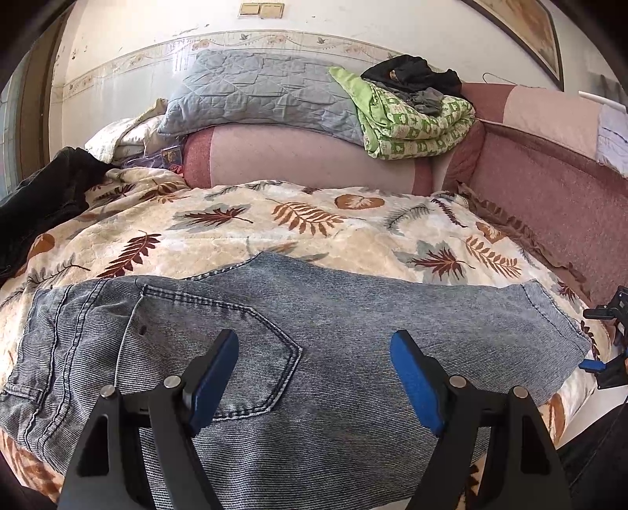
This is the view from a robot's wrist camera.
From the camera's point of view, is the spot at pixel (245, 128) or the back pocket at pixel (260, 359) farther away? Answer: Probably the spot at pixel (245, 128).
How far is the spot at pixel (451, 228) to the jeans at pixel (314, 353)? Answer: Roughly 45.3 centimetres in a straight line.
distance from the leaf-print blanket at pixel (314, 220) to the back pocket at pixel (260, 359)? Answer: Roughly 28.8 centimetres in a straight line.
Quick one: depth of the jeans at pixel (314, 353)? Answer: Around 17.1 centimetres.
